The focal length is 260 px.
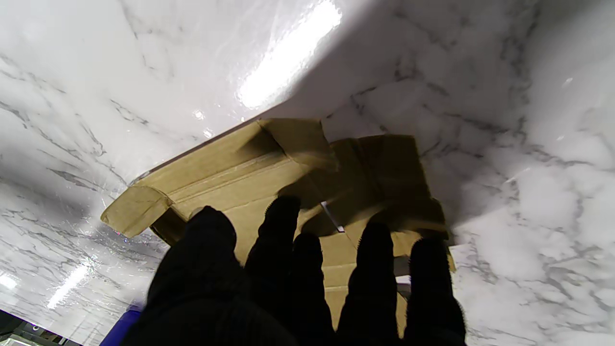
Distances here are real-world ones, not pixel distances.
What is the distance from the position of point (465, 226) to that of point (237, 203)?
135 millimetres

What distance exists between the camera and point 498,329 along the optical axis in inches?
8.64

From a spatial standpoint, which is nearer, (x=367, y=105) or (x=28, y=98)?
(x=367, y=105)

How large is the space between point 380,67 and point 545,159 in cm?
8.6

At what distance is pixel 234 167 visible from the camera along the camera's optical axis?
14.1 centimetres

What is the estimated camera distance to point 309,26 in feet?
0.331

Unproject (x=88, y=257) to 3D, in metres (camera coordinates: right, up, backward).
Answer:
(-0.241, -0.083, -0.294)

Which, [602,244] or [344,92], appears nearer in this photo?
[344,92]

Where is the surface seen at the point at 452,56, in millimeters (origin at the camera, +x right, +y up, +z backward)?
(56, 47, -98)

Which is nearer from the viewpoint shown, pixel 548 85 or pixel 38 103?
pixel 548 85

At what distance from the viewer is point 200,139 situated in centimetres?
14.6

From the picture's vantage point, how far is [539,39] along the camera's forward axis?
8.9 cm

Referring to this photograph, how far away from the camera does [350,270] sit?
181 mm

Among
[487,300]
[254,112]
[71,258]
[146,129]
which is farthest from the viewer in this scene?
[71,258]

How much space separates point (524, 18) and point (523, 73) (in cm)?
1.9

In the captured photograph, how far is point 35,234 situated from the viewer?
0.933 feet

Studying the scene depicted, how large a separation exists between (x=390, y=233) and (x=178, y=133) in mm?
133

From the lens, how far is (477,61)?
9.7cm

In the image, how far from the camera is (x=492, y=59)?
9.5 centimetres

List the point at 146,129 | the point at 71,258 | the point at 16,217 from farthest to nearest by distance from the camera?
the point at 71,258, the point at 16,217, the point at 146,129

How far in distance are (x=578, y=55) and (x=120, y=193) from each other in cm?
25.7

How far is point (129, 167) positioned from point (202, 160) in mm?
68

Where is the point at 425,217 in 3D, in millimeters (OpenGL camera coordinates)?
(64, -18, -136)
